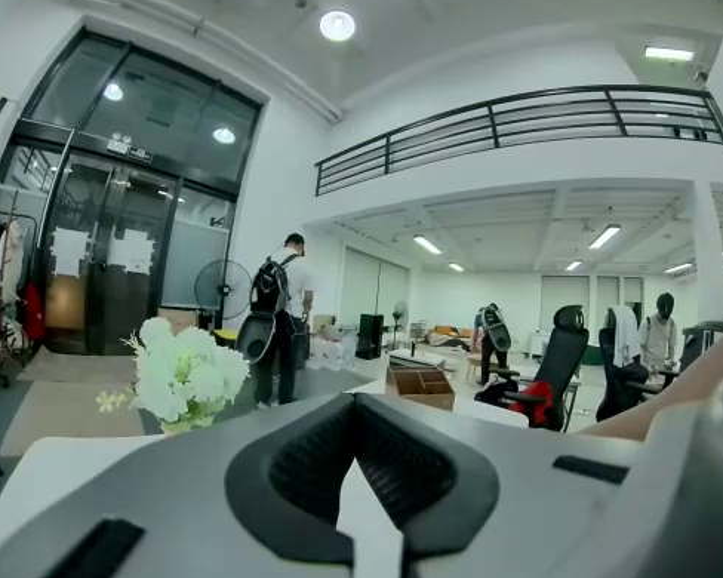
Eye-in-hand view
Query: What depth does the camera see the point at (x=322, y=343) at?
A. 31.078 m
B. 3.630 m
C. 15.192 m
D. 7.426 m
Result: B
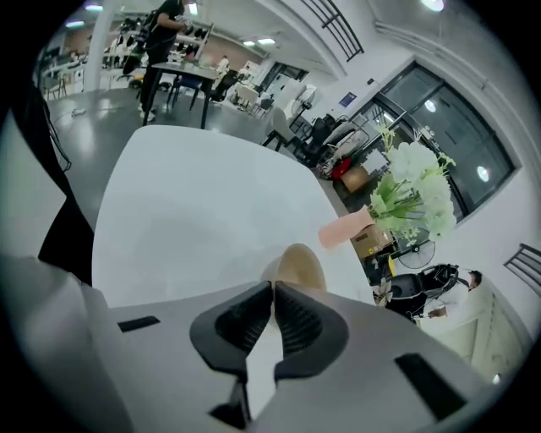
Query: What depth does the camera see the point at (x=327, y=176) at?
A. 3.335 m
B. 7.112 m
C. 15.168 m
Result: A
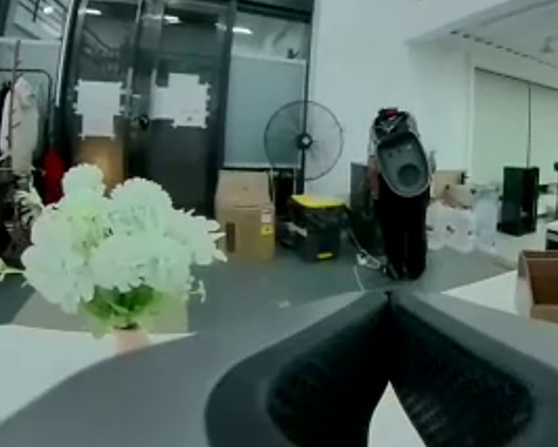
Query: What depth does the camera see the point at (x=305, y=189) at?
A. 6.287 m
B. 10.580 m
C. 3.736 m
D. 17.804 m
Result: C
